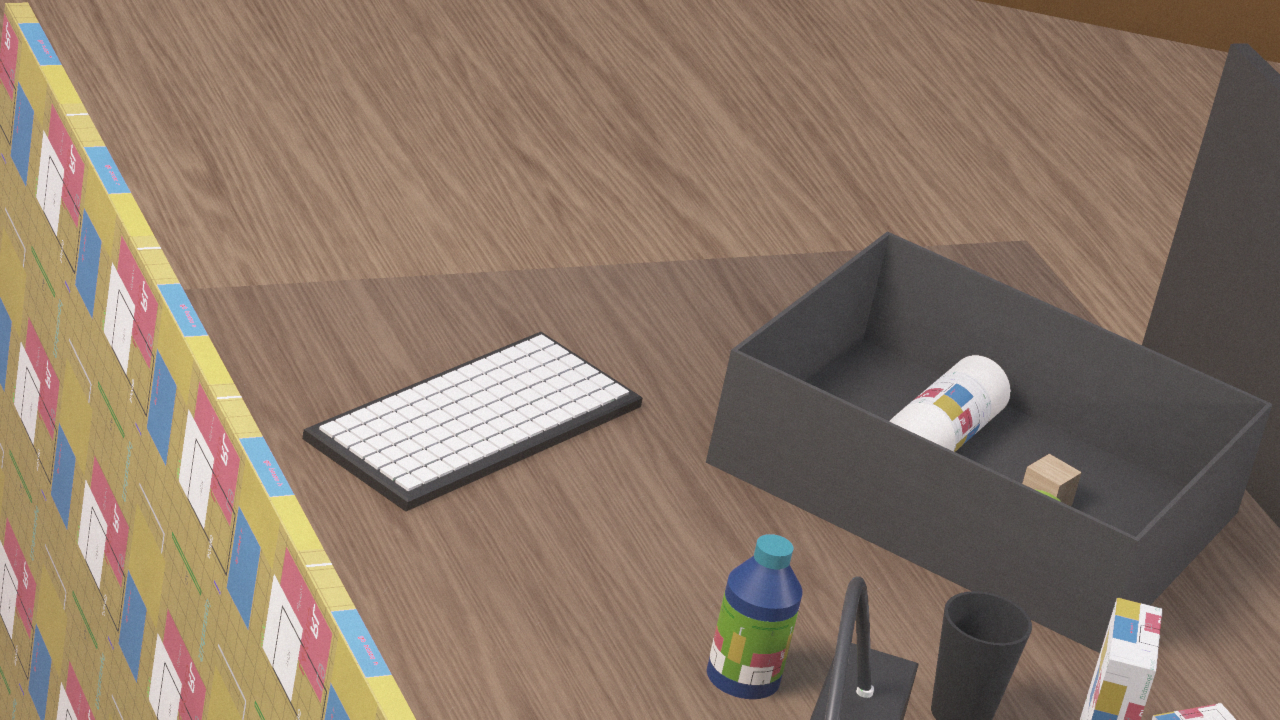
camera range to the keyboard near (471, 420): 3.25 m
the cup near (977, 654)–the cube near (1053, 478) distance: 0.37 m
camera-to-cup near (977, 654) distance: 2.97 m
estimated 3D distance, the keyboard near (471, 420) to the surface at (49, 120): 0.47 m
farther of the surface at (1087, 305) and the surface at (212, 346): The surface at (1087, 305)
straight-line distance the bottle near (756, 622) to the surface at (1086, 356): 0.58 m
